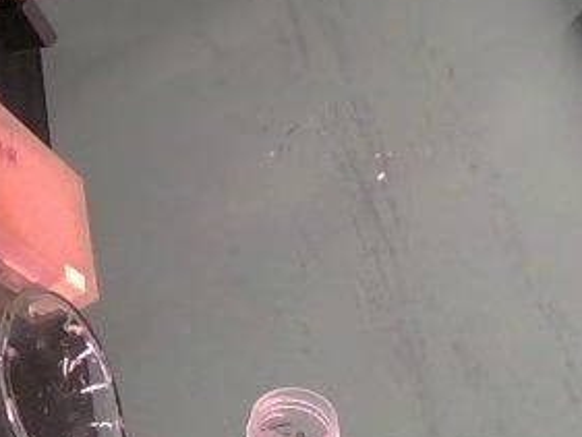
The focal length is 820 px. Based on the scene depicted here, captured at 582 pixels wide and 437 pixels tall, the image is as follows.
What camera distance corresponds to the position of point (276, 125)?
3.051 feet

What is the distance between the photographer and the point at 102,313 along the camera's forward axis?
90.6 cm

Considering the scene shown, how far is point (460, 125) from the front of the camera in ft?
2.85

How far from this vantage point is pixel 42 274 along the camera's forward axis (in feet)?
1.30

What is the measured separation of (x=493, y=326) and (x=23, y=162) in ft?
1.67

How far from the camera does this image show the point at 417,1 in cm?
94.3

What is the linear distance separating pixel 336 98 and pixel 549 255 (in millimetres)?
293

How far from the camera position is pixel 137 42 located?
3.423ft

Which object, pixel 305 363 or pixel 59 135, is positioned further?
pixel 59 135

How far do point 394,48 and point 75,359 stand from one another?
2.616 feet

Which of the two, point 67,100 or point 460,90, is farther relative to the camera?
point 67,100

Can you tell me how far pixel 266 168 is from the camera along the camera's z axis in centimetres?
91.2

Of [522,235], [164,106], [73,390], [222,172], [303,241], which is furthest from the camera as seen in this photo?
[164,106]

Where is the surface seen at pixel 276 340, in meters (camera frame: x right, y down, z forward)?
(-0.015, 0.124, 0.832)

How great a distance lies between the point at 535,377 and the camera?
74.5cm

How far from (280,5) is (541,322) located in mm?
492

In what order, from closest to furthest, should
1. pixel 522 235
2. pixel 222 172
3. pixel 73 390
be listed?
pixel 73 390, pixel 522 235, pixel 222 172

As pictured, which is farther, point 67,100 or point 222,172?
point 67,100

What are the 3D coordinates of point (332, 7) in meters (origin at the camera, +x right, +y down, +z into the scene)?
(0.049, -0.253, 0.975)

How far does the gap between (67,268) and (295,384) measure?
1.440ft

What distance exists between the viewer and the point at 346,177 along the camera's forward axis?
0.88 meters

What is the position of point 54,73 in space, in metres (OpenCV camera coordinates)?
(-0.314, -0.193, 1.067)

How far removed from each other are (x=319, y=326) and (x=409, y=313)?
90 mm
